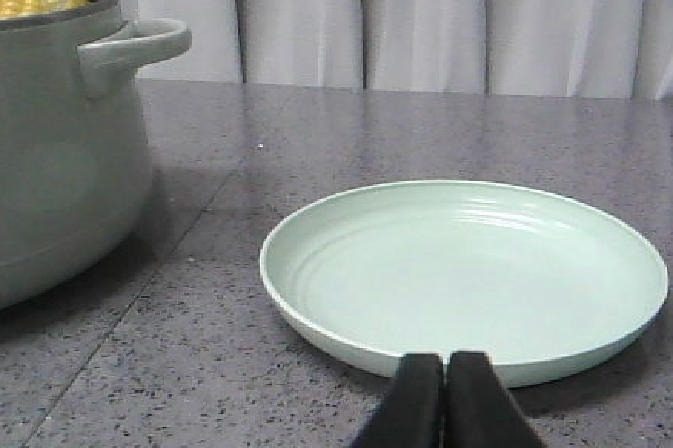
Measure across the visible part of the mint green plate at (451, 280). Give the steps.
True size ≈ 18.7 cm
Endpoints: (261, 264), (663, 298)
Size in pixels = √((663 − 261)² + (298 − 264)²) = 403 px
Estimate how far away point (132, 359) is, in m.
0.334
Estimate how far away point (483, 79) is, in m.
0.802
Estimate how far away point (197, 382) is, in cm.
31.9
